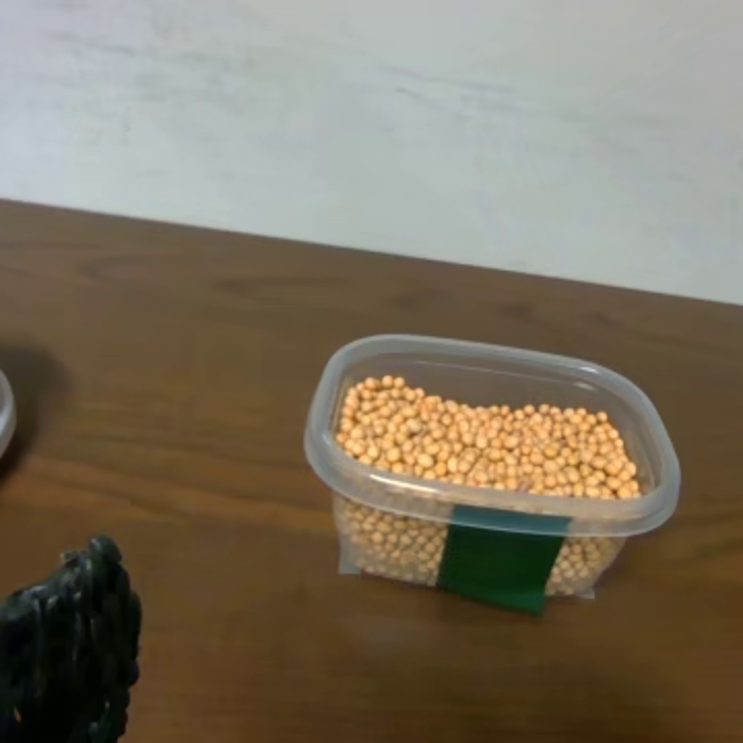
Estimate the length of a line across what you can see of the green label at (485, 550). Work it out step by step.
Physical size ≈ 4.7 cm
Edges: (445, 541), (552, 566)
Size in pixels = sqrt((552 - 445)^2 + (566 - 541)^2) = 110 px
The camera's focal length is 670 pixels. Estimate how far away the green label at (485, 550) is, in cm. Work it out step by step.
Distance = focal length * physical size / size in pixels = 670 * 4.7 / 110 = 28.6 cm
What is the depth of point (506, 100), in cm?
55.4
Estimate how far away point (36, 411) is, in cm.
36.2
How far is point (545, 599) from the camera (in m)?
0.306
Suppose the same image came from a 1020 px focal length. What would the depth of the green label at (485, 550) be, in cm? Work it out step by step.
Distance = focal length * physical size / size in pixels = 1020 * 4.7 / 110 = 43.6 cm
